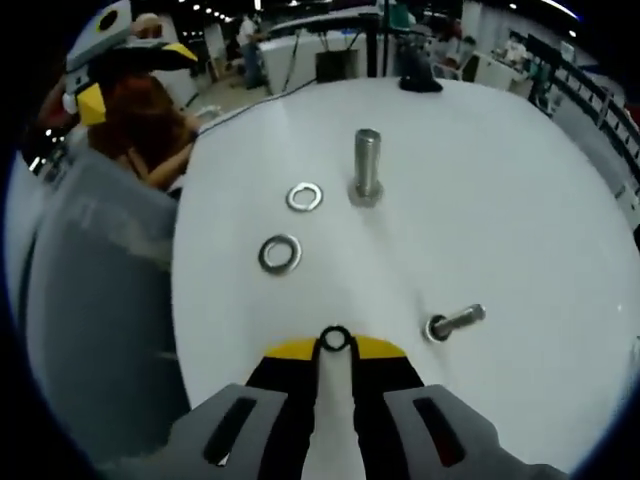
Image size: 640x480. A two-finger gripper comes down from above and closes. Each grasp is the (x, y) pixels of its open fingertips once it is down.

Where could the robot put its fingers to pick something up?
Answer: [[335, 164], [397, 169]]

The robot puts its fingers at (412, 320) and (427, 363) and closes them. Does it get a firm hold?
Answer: No

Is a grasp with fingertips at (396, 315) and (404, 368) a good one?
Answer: No

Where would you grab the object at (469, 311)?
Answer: [[441, 301], [454, 350]]

